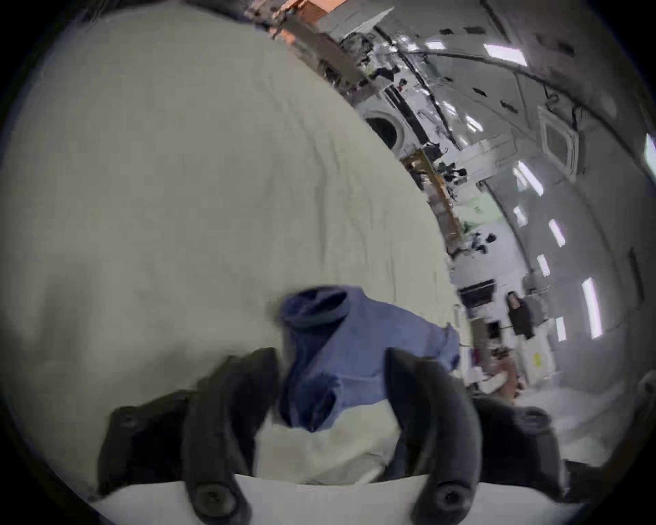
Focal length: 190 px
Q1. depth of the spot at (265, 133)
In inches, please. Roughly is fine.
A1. 7 inches

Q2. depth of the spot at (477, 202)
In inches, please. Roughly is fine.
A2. 172 inches

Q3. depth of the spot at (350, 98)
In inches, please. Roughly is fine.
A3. 46 inches

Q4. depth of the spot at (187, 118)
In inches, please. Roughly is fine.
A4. 4 inches

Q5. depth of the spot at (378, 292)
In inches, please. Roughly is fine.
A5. 11 inches

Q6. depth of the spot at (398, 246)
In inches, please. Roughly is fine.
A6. 16 inches

